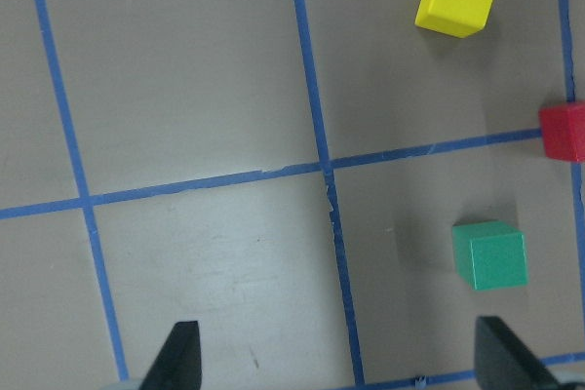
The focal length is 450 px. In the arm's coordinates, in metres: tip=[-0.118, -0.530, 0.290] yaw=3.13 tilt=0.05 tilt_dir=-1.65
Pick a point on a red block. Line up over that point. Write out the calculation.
Red block: at (574, 128)
Spot straight below the gripper: (313, 207)
Gap right in the image ≈ 0.226 m
Gap up in the image ≈ 0.072 m
Image right, in the arm's axes = (cos(yaw), sin(yaw)) = (cos(3.13), sin(3.13)) = (-1.000, 0.012)
Image up, in the arm's axes = (-sin(yaw), cos(yaw)) = (-0.012, -1.000)
Move = gap right · image right + gap up · image up = 0.226 · (-1.000, 0.012) + 0.072 · (-0.012, -1.000) = (-0.227, -0.069) m
Goal = tip + move = (-0.118, -0.530) + (-0.227, -0.069) = (-0.345, -0.599) m
Length of the move = √((-0.227)² + (-0.069)²) = 0.237 m
Lined up before moving (within 0.02 m)? 0.237 ≥ 0.02, so no
